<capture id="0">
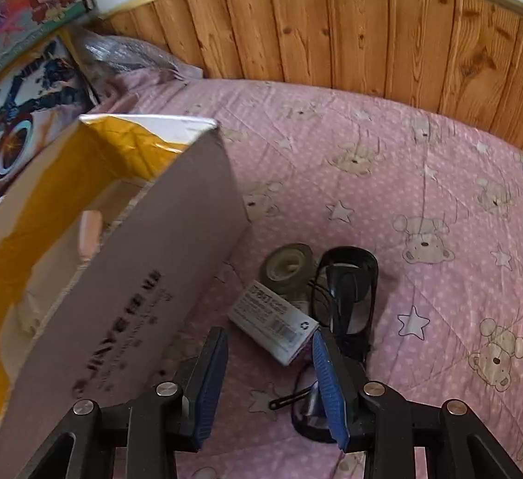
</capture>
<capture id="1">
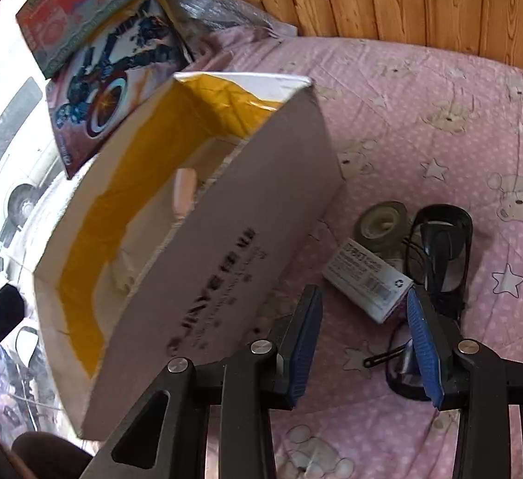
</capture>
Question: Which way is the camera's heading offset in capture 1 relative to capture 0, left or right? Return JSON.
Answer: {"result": "left"}

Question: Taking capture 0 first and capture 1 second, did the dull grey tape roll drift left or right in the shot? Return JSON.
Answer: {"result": "right"}

